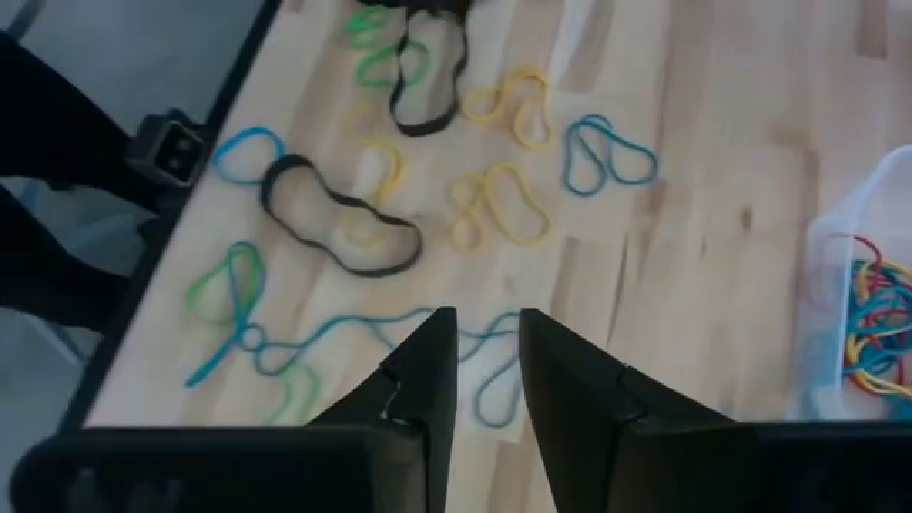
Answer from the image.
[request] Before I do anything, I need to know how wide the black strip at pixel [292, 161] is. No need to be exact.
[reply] 50 mm.
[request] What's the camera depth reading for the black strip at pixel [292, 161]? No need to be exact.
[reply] 398 mm.
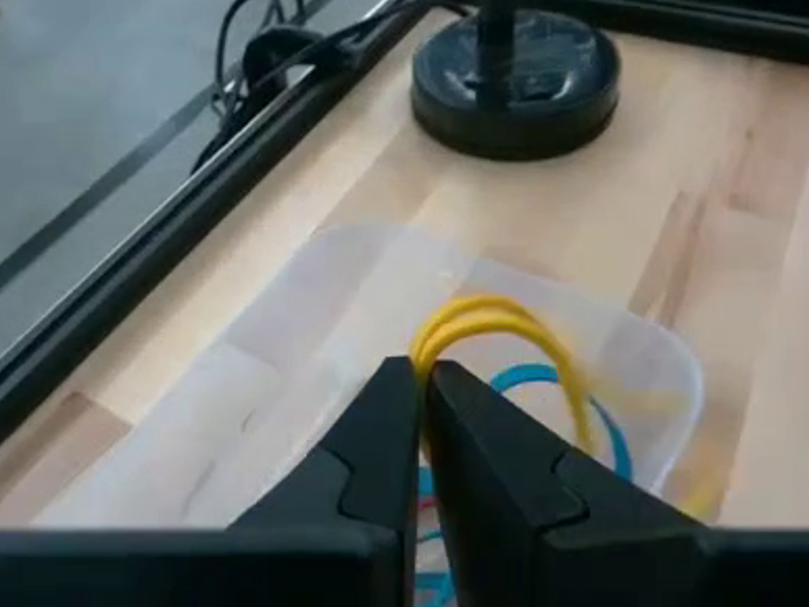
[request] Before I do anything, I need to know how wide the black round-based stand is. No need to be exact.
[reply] 116 mm.
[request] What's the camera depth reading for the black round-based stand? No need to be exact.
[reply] 375 mm.
